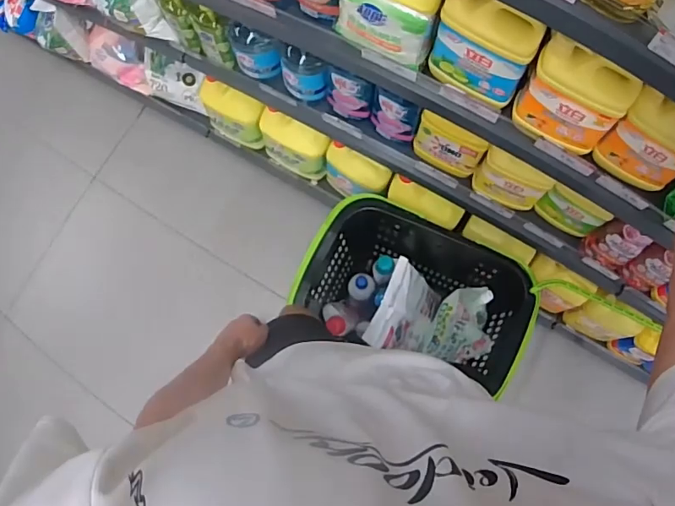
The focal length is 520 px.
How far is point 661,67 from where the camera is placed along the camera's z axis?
469 mm

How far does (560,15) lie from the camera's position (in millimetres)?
503

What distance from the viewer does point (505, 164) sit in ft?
3.20

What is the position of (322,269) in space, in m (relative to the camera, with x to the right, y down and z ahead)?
(-0.037, 0.041, 1.251)

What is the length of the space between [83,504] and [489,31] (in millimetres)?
693

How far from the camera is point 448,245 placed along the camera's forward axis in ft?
4.41

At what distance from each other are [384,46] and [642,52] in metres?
0.41

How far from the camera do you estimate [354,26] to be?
750mm

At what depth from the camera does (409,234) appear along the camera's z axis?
1.32 m

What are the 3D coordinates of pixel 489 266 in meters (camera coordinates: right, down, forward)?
(0.375, 0.038, 1.246)

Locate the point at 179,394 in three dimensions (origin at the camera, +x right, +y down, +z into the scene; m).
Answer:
(-0.174, 0.164, 0.554)

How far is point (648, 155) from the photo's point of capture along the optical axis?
67.3cm

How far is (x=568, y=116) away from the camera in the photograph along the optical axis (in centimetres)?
68.7

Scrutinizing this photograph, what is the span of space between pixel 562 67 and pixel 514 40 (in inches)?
3.00

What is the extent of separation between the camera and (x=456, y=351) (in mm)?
1200
